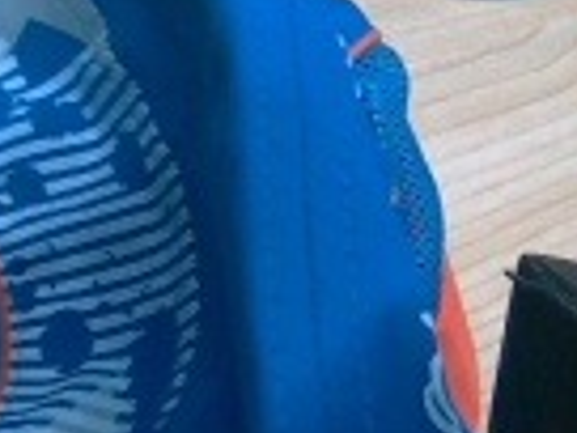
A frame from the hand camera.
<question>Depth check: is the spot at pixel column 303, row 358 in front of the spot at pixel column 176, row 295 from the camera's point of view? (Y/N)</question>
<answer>Y</answer>
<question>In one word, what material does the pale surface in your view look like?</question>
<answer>Wood</answer>
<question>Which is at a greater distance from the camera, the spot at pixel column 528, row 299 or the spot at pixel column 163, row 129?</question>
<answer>the spot at pixel column 163, row 129</answer>
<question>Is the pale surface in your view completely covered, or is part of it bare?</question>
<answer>Part of the pale surface is bare.</answer>
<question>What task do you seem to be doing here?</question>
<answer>Possibly handling a fabric item</answer>
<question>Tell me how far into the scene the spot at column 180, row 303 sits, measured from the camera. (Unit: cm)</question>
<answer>around 14.7 cm</answer>
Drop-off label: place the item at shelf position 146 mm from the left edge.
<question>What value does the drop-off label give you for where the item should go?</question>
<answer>146 mm</answer>
